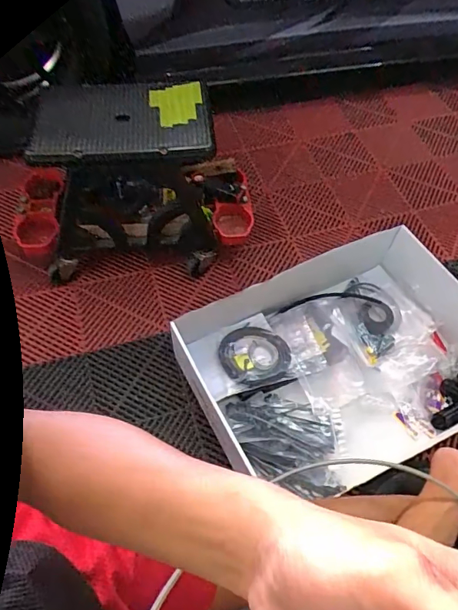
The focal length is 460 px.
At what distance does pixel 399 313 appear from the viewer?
3.679 ft

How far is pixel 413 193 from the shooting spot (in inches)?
58.16

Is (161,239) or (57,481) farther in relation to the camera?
(161,239)

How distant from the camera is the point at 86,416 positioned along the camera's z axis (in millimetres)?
319

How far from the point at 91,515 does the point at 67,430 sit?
5.9cm

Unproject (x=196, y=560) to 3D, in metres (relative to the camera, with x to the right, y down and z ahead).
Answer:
(-0.016, 0.127, 0.227)

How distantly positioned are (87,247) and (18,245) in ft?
0.570

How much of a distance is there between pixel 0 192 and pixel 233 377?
0.785m

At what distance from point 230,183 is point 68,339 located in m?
0.576

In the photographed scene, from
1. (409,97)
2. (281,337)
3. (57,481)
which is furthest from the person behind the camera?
(409,97)

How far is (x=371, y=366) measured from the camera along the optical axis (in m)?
1.045

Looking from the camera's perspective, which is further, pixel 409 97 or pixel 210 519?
pixel 409 97

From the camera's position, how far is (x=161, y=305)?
114.5 cm

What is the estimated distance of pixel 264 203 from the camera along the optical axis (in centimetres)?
136.6

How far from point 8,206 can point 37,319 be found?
0.981ft

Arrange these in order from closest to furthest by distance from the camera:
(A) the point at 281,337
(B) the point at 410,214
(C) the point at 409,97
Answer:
(A) the point at 281,337
(B) the point at 410,214
(C) the point at 409,97

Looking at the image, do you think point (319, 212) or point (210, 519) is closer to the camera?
point (210, 519)

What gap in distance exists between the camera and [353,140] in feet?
5.057

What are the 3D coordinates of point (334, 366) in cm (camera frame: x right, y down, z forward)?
(23.7, 13.7, 102.8)

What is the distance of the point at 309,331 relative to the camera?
107.5 centimetres

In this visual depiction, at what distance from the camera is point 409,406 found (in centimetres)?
100.4

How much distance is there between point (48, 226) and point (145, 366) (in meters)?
0.425

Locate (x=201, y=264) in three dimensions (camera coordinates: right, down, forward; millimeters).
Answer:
(-69, -101, 1150)
